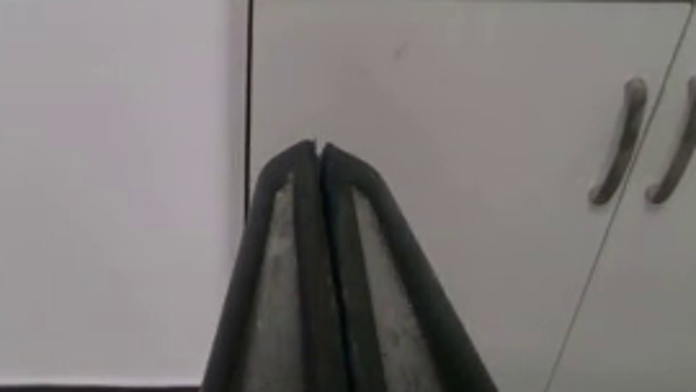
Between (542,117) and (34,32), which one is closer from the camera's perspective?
(542,117)

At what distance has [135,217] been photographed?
2.894ft

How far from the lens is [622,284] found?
61.8cm

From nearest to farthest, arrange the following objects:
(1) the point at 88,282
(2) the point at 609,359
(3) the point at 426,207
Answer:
(3) the point at 426,207 < (2) the point at 609,359 < (1) the point at 88,282

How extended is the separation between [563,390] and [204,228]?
0.39 meters

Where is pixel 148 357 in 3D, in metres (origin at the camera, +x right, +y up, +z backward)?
(-0.251, -0.201, -1.025)

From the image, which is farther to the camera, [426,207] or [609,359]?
[609,359]

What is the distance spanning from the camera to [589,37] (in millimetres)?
484

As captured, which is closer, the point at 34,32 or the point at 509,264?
the point at 509,264

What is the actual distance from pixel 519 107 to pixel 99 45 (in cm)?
41.3

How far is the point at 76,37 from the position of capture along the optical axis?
740mm

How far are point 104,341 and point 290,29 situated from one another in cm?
66.5

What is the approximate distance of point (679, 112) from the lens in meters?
0.53

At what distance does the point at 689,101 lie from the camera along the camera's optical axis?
521mm

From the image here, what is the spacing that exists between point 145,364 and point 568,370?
56.0 centimetres

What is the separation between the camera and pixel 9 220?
865 millimetres

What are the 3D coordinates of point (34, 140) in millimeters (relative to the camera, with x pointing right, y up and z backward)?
(-311, 55, -804)

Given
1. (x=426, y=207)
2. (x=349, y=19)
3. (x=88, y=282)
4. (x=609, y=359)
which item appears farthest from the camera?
(x=88, y=282)

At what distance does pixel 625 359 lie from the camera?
675 mm

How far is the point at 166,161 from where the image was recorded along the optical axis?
839mm

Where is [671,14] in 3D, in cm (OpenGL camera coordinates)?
(17.3, 9.8, -48.2)

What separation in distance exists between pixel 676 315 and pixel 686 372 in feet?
0.23

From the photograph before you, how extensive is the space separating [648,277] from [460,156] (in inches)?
7.33
